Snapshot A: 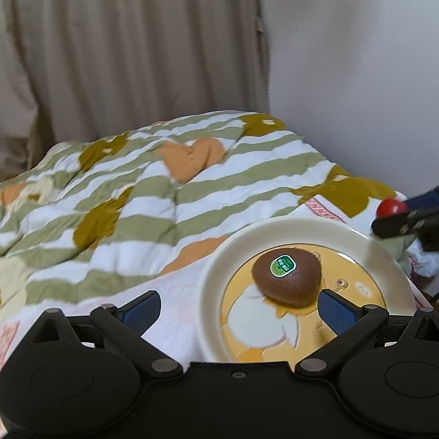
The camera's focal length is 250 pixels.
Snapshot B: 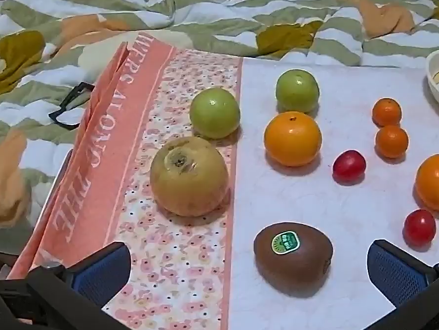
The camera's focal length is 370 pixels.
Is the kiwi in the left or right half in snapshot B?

right

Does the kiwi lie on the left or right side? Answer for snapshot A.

right

